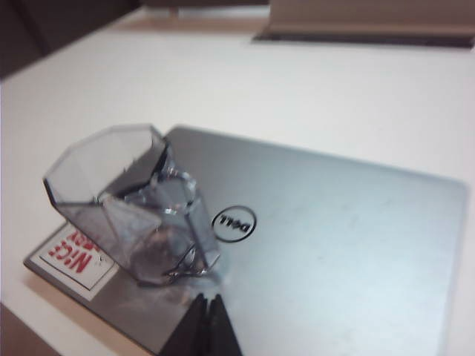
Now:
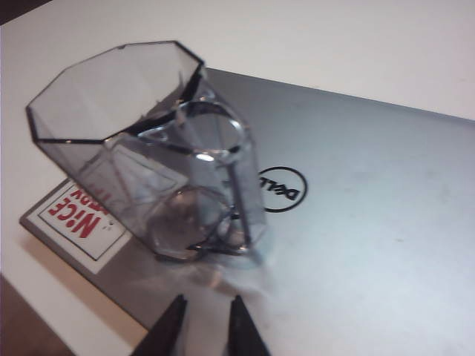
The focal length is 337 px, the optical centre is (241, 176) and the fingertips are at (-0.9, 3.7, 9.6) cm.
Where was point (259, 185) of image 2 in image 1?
[219, 222]
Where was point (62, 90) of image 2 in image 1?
[68, 165]
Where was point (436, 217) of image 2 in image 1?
[346, 240]
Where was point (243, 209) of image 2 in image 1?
[198, 243]
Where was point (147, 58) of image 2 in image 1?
[130, 138]
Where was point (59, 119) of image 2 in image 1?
[67, 185]
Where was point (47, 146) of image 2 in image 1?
[60, 207]
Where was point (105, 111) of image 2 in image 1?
[98, 176]
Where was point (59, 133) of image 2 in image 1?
[67, 197]
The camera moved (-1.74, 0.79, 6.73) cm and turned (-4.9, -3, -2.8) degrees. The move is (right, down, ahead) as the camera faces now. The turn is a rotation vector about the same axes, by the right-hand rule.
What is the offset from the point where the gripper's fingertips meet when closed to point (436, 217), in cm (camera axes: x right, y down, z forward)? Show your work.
Same point in image 1: (346, 240)
Lens distortion: small
Corrected for the turn = (346, 240) rotated by (4.9, 3, 2.8) degrees = (362, 217)
Shift in x = 362 - 436 = -74 px
Pixels from centre = 362 - 241 = 121 px
Depth = (focal length * move right - pixels from centre * move ahead) / shift = (337 * (-1.74) - 121 * 6.73) / (-74) = (-586.38 - 814.33) / (-74) = -1400.71 / (-74) = 18.9 cm
Right of the camera = (x - centre x) * depth / focal length = (436 - 241) * 18.9 / 337 = 10.9 cm
Down from the camera = (y - centre y) * depth / focal length = (217 - 176) * 18.9 / 337 = 2.3 cm
Offset = (right, down, depth) - fingertips = (10.9, 2.3, 18.9) - (-0.9, 3.7, 9.6) = (11.8, -1.4, 9.3) cm
Between the fingers? no
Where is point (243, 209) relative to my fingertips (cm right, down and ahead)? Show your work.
Same point in image 1: (198, 243)
Lens distortion: small
Corrected for the turn = (198, 243) rotated by (4.9, 3, 2.8) degrees = (214, 211)
Shift in x = 214 - 243 = -29 px
Pixels from centre = 214 - 241 = -27 px
Depth = (focal length * move right - pixels from centre * move ahead) / shift = (337 * (-1.74) - (-27) * 6.73) / (-29) = (-586.38 - (-181.71)) / (-29) = -404.67 / (-29) = 14.0 cm
Right of the camera = (x - centre x) * depth / focal length = (243 - 241) * 14.0 / 337 = 0.1 cm
Down from the camera = (y - centre y) * depth / focal length = (209 - 176) * 14.0 / 337 = 1.4 cm
Offset = (right, down, depth) - fingertips = (0.1, 1.4, 14.0) - (-0.9, 3.7, 9.6) = (1.0, -2.3, 4.4) cm
Between the fingers? no
